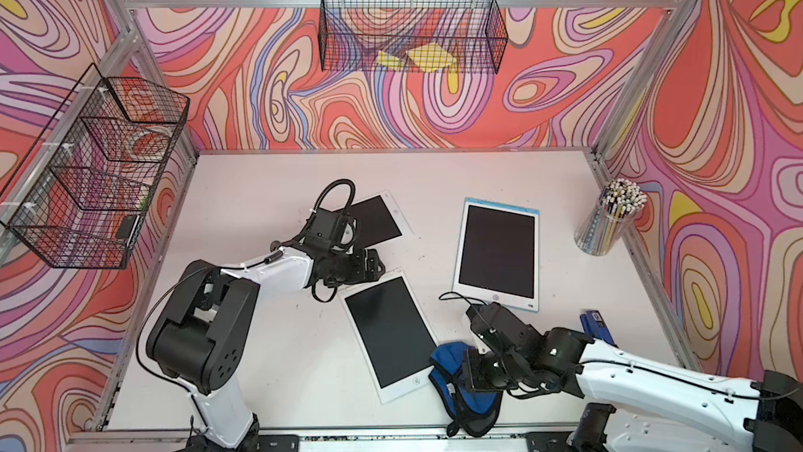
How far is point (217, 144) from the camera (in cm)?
125.5
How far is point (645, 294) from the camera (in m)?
0.96
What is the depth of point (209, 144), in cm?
124.7
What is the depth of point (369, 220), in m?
1.08
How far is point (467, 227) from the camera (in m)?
1.06
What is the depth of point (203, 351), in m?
0.48
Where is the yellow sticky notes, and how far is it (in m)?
(428, 56), 0.927 m
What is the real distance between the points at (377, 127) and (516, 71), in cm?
39.7
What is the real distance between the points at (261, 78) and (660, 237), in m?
1.05
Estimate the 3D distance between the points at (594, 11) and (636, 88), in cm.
25.2
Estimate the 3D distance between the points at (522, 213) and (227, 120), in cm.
83.0
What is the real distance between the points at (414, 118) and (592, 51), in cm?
46.6
